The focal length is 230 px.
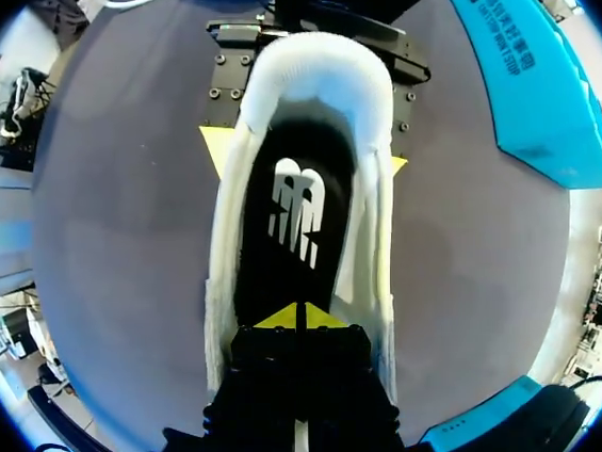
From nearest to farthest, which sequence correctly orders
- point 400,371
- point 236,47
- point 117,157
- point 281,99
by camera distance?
point 281,99, point 236,47, point 117,157, point 400,371

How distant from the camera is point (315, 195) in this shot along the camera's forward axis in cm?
12.2

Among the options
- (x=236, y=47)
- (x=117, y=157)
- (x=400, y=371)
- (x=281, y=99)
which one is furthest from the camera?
(x=400, y=371)

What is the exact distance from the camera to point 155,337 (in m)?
0.163

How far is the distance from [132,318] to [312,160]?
0.218 metres

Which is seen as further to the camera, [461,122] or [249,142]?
[461,122]

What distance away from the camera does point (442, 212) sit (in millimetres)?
172

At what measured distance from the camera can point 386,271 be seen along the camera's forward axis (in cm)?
8.8

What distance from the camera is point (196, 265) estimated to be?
162mm

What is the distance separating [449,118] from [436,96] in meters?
0.026

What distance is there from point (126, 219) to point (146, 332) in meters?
0.110

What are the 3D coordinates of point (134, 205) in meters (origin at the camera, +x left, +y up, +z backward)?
(0.145, 0.017, -0.156)

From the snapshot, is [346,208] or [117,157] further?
[117,157]

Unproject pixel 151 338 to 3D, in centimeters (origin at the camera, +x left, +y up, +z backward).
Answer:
(14.6, -11.1, -16.3)

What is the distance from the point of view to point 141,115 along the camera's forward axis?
0.151 metres

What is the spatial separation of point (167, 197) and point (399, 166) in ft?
0.556

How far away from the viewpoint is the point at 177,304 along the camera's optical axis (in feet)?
0.535

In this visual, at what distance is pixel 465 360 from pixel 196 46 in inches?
18.34

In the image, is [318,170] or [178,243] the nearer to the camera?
[318,170]

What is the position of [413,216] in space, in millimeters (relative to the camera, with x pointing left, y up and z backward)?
(-94, 7, -170)

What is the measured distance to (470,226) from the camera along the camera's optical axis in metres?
0.175

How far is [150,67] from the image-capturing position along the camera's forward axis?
0.147 m

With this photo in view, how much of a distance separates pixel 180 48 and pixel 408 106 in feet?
0.715
